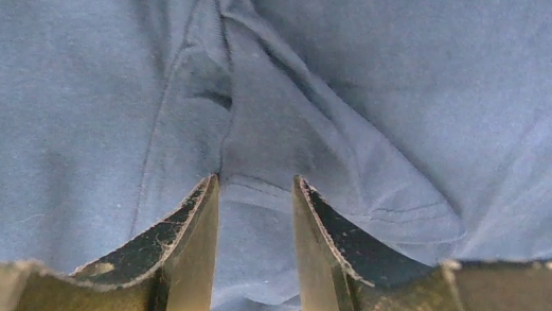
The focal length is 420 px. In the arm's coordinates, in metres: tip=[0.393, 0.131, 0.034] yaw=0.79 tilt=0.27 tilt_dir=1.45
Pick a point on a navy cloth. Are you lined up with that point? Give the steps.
Navy cloth: pixel (383, 38)
Going straight down, the gripper lands at: (245, 156)
Error right in the image ≈ 0.050 m
Error up in the image ≈ 0.043 m
Image right, in the arm's axes = (cos(yaw), sin(yaw)) = (cos(0.79), sin(0.79)) = (0.704, 0.710)
Image up, in the arm's axes = (-sin(yaw), cos(yaw)) = (-0.710, 0.704)
Move = error right × image right + error up × image up = 0.050 × (0.704, 0.710) + 0.043 × (-0.710, 0.704) = (0.005, 0.066) m
New position = tip + move = (0.393, 0.131) + (0.005, 0.066) = (0.398, 0.197) m
Distance to move = √(0.005² + 0.066²) = 0.066 m
Lined up (within 0.02 m)? 0.066 ≥ 0.02, so no
